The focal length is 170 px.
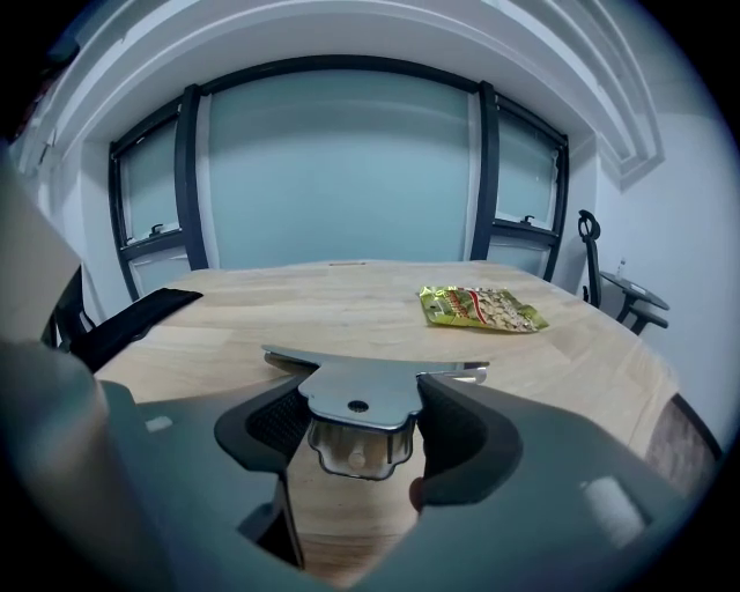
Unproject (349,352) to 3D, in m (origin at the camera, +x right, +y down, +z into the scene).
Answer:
(-0.023, 0.076, 0.212)

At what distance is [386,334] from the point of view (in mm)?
245

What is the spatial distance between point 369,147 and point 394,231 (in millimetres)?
454

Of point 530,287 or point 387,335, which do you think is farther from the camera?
point 530,287

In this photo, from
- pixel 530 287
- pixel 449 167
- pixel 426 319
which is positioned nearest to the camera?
pixel 426 319

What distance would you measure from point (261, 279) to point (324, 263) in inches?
8.63

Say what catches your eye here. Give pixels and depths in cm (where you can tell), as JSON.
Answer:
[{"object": "metal clip", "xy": [359, 389]}, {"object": "snack packet", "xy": [479, 309], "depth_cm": 27.7}]

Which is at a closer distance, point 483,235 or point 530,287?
point 530,287

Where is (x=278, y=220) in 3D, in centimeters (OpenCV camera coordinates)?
(-46.6, -36.9, 80.8)

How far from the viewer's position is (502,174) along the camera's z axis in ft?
2.647

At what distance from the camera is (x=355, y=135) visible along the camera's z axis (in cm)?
68.7

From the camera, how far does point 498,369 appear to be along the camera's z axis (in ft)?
0.572

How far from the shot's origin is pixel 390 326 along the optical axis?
0.860ft

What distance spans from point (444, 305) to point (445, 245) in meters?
0.803

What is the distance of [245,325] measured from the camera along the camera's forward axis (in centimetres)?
25.2

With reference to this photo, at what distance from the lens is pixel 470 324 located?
0.817 ft

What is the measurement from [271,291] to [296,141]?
0.798 metres

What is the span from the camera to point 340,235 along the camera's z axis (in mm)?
883
